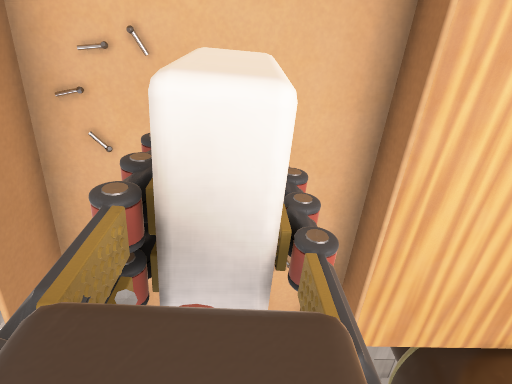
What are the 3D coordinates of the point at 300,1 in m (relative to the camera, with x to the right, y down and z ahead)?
(0.042, -0.181, 0.320)

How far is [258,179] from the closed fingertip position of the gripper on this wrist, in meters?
0.080

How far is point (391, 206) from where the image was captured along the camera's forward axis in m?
0.362

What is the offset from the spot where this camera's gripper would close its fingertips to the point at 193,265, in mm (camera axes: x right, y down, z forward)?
(-5, 29, -65)

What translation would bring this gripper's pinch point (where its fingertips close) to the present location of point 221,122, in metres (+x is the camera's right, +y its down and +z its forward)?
(0.006, -0.011, -0.085)

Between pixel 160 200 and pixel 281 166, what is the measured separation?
0.035 metres

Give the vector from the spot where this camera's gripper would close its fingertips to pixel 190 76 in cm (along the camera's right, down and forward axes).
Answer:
(-0.1, -2.1, -8.8)

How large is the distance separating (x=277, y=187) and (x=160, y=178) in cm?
3.2

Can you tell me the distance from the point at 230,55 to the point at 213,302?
8.6cm

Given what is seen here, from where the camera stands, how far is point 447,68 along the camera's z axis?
1.186ft

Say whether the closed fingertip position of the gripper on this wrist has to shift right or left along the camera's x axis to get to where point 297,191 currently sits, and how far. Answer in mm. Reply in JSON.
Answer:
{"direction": "right", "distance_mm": 32}

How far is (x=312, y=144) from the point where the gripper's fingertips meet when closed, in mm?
238

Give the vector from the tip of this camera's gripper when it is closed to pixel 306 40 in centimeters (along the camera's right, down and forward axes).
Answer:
(6.5, -14.5, 16.8)

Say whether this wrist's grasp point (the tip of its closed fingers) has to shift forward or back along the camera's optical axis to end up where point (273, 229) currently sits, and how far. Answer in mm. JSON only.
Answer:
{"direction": "back", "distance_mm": 69}

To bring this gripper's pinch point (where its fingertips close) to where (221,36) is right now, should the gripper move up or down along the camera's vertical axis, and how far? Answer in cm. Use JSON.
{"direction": "up", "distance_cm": 14.6}

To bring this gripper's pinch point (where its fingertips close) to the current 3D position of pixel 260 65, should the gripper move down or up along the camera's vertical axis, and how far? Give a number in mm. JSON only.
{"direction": "up", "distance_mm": 32}

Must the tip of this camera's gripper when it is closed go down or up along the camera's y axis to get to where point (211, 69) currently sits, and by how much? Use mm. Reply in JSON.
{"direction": "up", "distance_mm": 24}

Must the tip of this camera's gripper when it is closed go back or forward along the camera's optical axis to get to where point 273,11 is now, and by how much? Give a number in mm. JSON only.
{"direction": "forward", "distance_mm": 155}

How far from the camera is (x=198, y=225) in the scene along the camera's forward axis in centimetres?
9.6

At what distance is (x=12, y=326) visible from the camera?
0.062m
